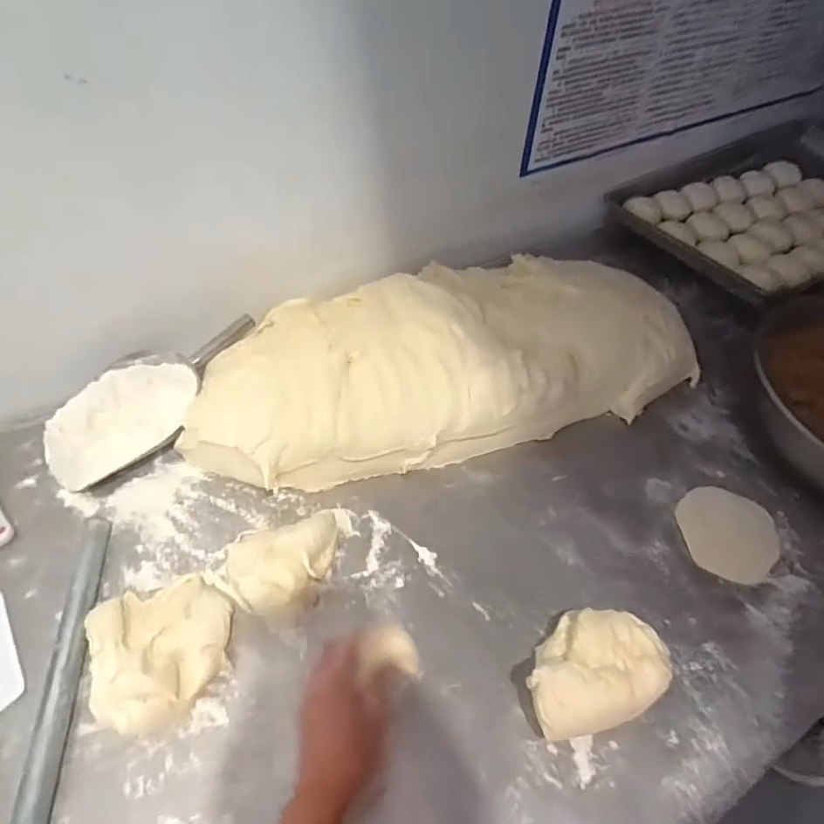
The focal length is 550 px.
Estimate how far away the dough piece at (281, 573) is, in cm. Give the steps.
Edges: (223, 564), (332, 564)
True size ≈ 12.1 cm
Apparent size = 332 - 223 = 109 px
Depth = focal length * true size / apparent size = 550 * 12.1 / 109 = 61.1 cm
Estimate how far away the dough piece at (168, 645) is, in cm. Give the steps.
Edges: (159, 589), (159, 732)
True size ≈ 13.9 cm
Apparent size = 732 - 589 = 143 px
Depth = focal length * true size / apparent size = 550 * 13.9 / 143 = 53.5 cm
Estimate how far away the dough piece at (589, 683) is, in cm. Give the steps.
Edges: (527, 677), (672, 677)
True size ≈ 14.4 cm
Apparent size = 672 - 527 = 145 px
Depth = focal length * true size / apparent size = 550 * 14.4 / 145 = 54.6 cm
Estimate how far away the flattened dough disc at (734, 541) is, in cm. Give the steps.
Edges: (682, 535), (779, 536)
True size ≈ 12.2 cm
Apparent size = sqrt((779 - 682)^2 + (536 - 535)^2) = 97 px
Depth = focal length * true size / apparent size = 550 * 12.2 / 97 = 69.2 cm
